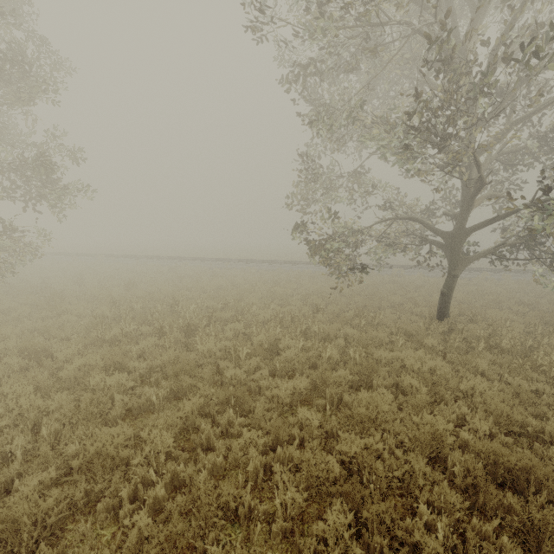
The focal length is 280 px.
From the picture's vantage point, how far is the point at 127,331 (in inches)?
341

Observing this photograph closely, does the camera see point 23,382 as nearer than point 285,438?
No

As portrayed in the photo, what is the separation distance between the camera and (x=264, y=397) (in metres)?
6.00

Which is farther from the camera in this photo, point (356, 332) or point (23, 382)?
point (356, 332)

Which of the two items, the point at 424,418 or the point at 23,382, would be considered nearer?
the point at 424,418

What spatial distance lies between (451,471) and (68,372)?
24.9 feet

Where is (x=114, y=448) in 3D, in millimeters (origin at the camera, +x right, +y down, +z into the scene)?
(-2362, 2501, 4031)

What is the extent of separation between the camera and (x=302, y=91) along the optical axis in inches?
369

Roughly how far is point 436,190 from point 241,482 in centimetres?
875

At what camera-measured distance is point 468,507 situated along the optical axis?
3.84m

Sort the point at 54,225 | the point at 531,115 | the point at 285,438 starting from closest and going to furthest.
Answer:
1. the point at 285,438
2. the point at 531,115
3. the point at 54,225

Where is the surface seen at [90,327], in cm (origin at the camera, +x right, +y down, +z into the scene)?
(-648, 176, 962)

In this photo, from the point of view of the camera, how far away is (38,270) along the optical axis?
775 inches

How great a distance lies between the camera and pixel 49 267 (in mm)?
20969

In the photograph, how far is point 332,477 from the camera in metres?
3.98

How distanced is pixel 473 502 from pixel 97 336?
362 inches

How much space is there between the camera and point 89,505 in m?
3.74

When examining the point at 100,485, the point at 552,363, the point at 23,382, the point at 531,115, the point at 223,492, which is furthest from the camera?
the point at 531,115

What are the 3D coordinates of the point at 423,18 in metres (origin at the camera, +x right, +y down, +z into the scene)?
(3.75, -6.60, 7.07)

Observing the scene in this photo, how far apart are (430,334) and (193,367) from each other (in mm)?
7408

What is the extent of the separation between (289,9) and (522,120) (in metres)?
8.67

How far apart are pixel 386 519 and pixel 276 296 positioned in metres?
11.3
